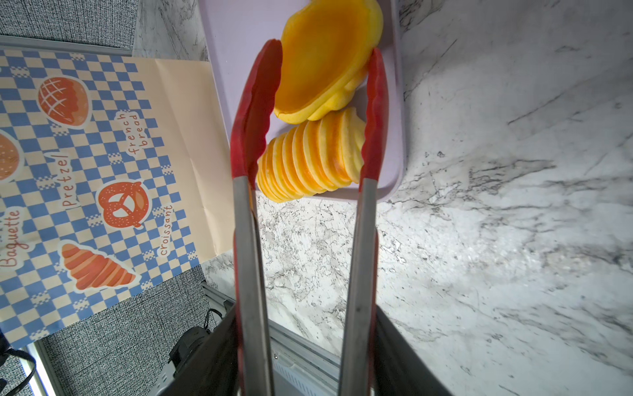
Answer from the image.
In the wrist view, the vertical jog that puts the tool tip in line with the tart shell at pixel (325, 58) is ninety-four millimetres up.
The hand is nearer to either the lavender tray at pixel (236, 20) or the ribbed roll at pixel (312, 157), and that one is the ribbed roll.
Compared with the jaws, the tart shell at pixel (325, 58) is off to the right.
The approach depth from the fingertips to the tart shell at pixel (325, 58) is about one hundred one millimetres.
